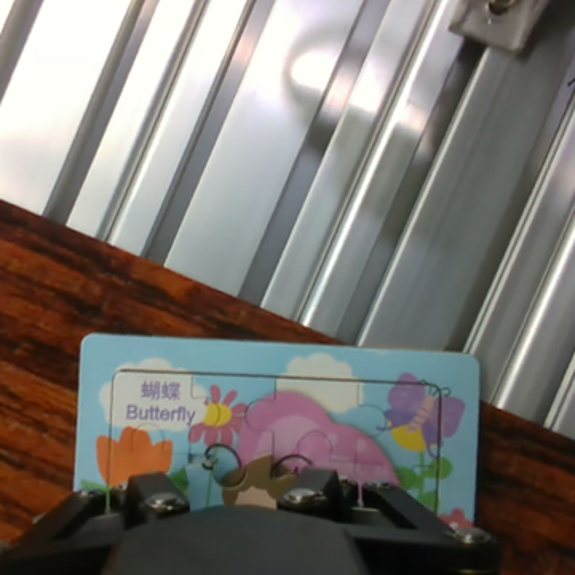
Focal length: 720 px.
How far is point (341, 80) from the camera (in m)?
0.273
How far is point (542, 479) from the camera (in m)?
0.273
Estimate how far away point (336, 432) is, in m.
0.268
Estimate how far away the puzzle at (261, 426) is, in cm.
26.6
